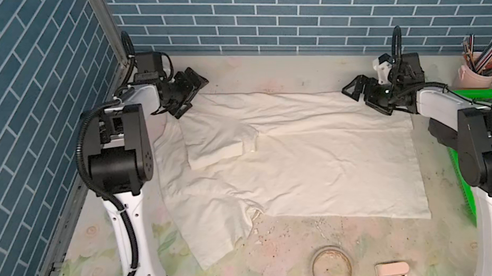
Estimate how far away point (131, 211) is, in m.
0.618
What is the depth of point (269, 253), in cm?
85.2
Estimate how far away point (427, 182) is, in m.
0.958
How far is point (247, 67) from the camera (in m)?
1.218
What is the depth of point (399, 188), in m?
0.943
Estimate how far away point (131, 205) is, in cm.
61.7
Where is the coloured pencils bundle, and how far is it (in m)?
(490, 58), 1.071 m
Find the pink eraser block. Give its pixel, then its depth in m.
(384, 270), 0.808 m
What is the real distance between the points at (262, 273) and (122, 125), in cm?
44.0
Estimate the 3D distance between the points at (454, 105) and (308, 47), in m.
0.633
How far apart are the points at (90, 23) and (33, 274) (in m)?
0.631
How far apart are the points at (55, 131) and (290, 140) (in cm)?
56.3
